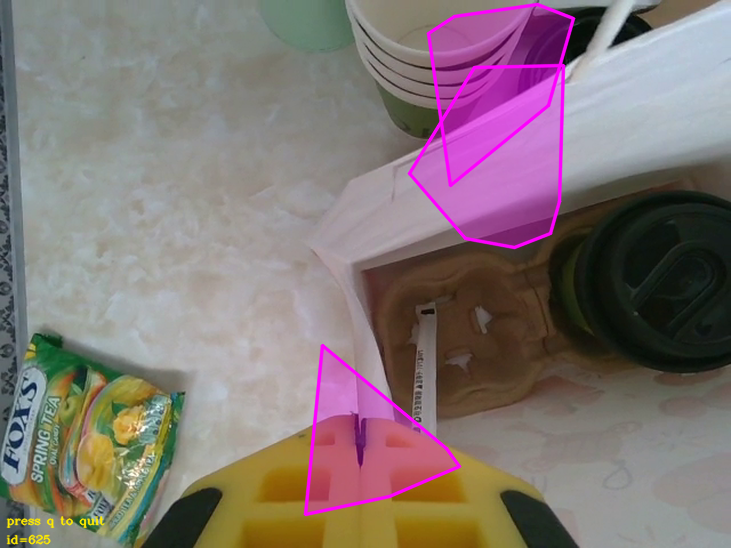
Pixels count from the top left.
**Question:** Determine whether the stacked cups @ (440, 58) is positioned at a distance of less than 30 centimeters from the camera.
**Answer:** yep

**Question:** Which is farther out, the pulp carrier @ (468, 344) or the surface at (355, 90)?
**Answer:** the surface at (355, 90)

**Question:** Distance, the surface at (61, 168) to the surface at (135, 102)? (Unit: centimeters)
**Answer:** 8.7 centimeters

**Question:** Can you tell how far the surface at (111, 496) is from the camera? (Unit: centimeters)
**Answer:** 34.1 centimeters

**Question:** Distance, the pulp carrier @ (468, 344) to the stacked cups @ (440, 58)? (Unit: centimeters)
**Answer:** 17.2 centimeters

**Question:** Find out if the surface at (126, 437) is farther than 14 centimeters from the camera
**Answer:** yep

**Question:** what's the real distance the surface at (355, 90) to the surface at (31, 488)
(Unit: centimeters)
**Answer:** 40.6 centimeters

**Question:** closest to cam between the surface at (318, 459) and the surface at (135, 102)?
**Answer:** the surface at (318, 459)

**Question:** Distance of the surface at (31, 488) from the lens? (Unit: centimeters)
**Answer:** 35.2 centimeters

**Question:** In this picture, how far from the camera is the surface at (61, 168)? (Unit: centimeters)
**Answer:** 38.1 centimeters

